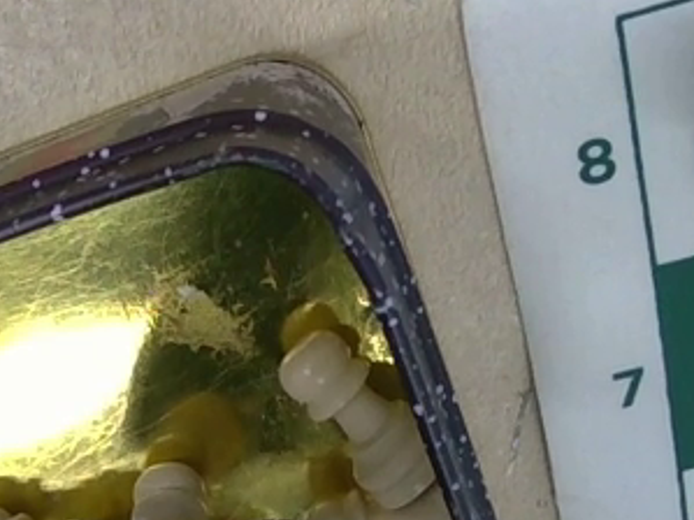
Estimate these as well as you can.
Q1. is the camera less than 0.3 meters away from the spot at pixel 620,80
A1. Yes

Q2. Can you tell if the spot at pixel 35,451 is more than 0.08 meters away from the camera?
A2. Yes

Q3. I want to know how far the spot at pixel 660,112 is from the camera. (Unit: m) Digits only.
A3. 0.148

